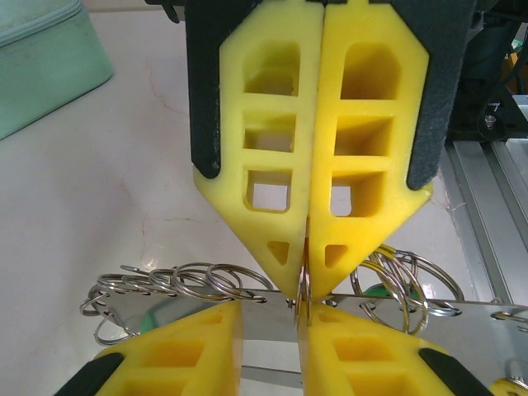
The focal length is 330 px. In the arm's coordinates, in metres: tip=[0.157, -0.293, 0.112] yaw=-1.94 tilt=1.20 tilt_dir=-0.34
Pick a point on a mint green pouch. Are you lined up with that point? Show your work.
Mint green pouch: pixel (54, 59)
Going straight down, the gripper lands at: (269, 318)
Gap right in the image ~ -0.228 m
Gap up in the image ~ 0.302 m
Image right, in the arm's axes = (cos(yaw), sin(yaw)) = (cos(-1.94), sin(-1.94)) = (-0.361, -0.933)
Image up, in the arm's axes = (-sin(yaw), cos(yaw)) = (0.933, -0.361)
Move = gap right * image right + gap up * image up = -0.228 * (-0.361, -0.933) + 0.302 * (0.933, -0.361) = (0.364, 0.104) m
Goal = tip + move = (0.157, -0.293) + (0.364, 0.104) = (0.521, -0.189) m
Length of the move = sqrt(0.364**2 + 0.104**2) = 0.379 m
Lined up (within 0.02 m)? 0.379 >= 0.02, so no
